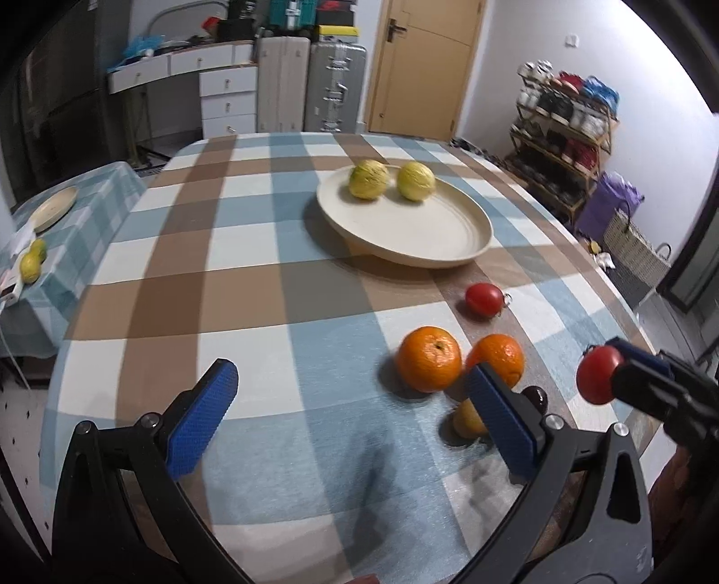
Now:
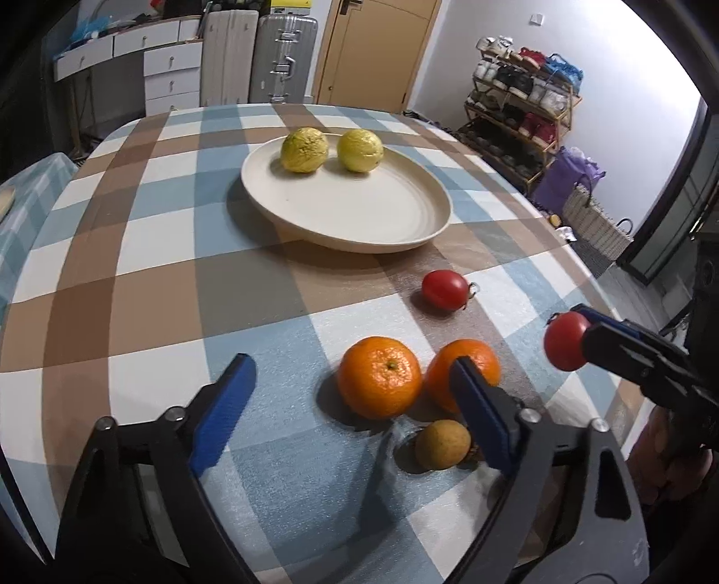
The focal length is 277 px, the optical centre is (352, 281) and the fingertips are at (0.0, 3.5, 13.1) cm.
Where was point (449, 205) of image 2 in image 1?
[490, 230]
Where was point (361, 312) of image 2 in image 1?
[416, 313]
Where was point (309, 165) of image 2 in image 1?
[373, 193]
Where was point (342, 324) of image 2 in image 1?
[400, 320]
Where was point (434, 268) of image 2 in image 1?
[476, 282]
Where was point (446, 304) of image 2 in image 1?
[484, 311]
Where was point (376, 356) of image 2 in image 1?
[428, 338]
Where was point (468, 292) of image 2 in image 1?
[503, 301]
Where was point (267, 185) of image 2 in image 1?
[339, 208]
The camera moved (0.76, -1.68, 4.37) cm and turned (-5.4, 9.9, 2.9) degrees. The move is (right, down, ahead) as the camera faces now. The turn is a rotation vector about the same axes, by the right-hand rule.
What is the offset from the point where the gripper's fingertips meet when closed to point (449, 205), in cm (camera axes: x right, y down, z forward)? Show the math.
Match in image 1: (490, 230)
Lens distortion: too large to triangulate
Depth ≈ 24.7 cm
Right of the camera ≈ 9.3 cm
Down from the camera ≈ -7.4 cm
From the fingertips = (right, down, depth) − fingertips = (9.3, -7.4, 24.7) − (0.0, 3.5, 13.1) = (9.3, -10.9, 11.6) cm
Between the fingers? no
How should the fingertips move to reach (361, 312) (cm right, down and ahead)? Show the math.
Match in image 1: (416, 313)
Lens distortion: small
Without the rotation = (416, 313) rotated by (5.4, -9.9, -2.9) degrees = (368, 284)
Parallax in y = 284 − 312 = -28 px
Pixels from centre = 284 − 281 = 3 px
Depth = (focal length × move down − pixels from centre × move ahead) / parallax = (277 × (-1.68) − 3 × 4.37) / (-28) = (-465.36 − 13.11) / (-28) = -478.47 / (-28) = 17.1 cm
Right of the camera = (x − centre x) × depth / focal length = (361 − 352) × 17.1 / 277 = 0.6 cm
Down from the camera = (y − centre y) × depth / focal length = (312 − 281) × 17.1 / 277 = 1.9 cm
From the fingertips = (right, down, depth) − fingertips = (0.6, 1.9, 17.1) − (0.0, 3.5, 13.1) = (0.6, -1.6, 4.0) cm
Between the fingers? no
